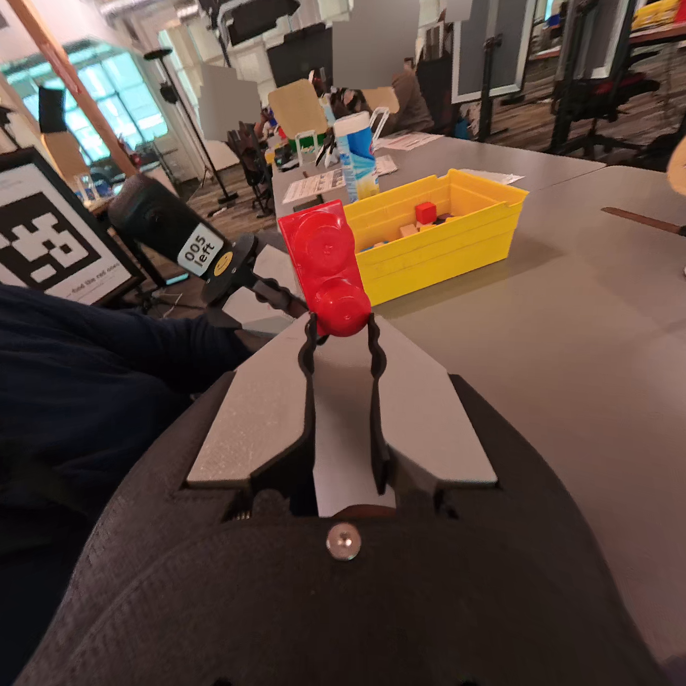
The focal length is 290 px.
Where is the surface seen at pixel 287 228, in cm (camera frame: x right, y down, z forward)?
(-2.5, -5.2, 13.1)

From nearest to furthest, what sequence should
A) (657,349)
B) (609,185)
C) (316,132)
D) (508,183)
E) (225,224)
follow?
1. (657,349)
2. (609,185)
3. (508,183)
4. (316,132)
5. (225,224)

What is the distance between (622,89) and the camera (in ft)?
6.51

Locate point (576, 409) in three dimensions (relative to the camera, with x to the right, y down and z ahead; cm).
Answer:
(22.2, 6.3, 27.3)

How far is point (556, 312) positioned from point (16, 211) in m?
0.95

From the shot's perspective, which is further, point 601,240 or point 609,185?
point 609,185

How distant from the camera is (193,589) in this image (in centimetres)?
4.4

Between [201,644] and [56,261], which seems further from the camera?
[56,261]

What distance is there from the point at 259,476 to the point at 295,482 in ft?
0.04

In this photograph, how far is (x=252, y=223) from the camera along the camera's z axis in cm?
369.1

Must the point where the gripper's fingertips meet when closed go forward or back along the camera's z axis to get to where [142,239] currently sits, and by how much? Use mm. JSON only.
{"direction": "forward", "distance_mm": 64}

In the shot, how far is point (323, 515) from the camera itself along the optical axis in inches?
10.34

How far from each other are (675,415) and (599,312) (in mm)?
143

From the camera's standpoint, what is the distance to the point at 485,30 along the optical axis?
0.97m

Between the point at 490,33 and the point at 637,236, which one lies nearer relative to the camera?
the point at 637,236

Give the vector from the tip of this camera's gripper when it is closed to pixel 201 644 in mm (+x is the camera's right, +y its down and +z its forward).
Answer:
(-19, 55, -114)

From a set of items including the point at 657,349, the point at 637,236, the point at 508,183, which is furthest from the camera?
the point at 508,183

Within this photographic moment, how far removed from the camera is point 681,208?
0.46m

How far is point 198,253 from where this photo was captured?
0.26 meters

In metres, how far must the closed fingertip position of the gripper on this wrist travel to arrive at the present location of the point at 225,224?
4.45

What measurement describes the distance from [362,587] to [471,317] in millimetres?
401

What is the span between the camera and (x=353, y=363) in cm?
39.0

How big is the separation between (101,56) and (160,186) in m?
7.57

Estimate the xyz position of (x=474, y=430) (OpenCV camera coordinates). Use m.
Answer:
(0.034, 0.023, 0.075)

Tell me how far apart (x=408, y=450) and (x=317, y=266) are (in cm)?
9.1

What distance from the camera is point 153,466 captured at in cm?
6.5

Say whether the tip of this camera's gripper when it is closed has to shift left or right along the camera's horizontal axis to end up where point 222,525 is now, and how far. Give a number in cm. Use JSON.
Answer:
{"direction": "left", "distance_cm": 2.1}
